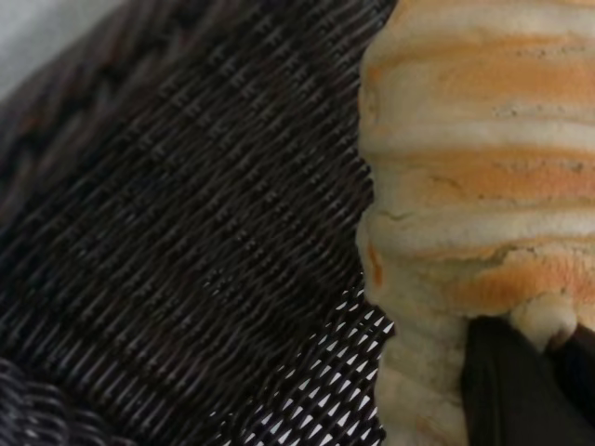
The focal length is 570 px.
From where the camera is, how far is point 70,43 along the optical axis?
22.3 cm

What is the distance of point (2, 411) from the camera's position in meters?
0.238

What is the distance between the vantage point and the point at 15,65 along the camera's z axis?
0.704 feet
